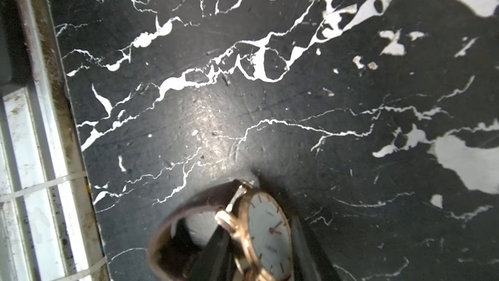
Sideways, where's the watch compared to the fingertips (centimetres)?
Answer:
left: 1.1
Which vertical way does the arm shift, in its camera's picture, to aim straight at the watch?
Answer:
up
